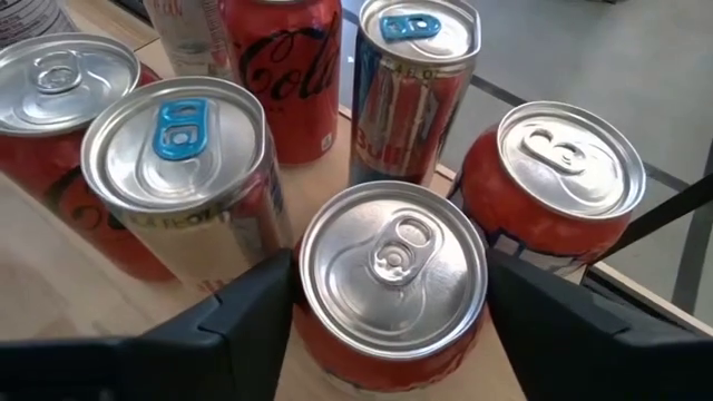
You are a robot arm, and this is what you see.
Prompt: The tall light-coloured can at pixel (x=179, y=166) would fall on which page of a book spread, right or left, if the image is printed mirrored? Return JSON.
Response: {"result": "right"}

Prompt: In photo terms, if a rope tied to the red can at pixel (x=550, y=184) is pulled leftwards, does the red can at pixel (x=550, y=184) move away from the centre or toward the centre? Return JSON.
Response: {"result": "toward the centre"}

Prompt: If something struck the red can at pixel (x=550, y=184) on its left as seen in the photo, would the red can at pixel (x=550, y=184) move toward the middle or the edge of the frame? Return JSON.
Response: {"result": "the edge"}

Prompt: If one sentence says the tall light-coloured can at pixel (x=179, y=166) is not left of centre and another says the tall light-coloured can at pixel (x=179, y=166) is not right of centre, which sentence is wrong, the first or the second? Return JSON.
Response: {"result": "the first"}

